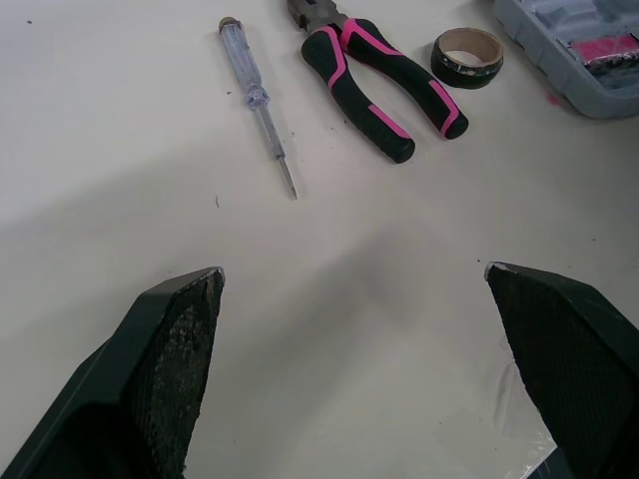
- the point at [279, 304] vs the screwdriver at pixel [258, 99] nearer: point at [279, 304]
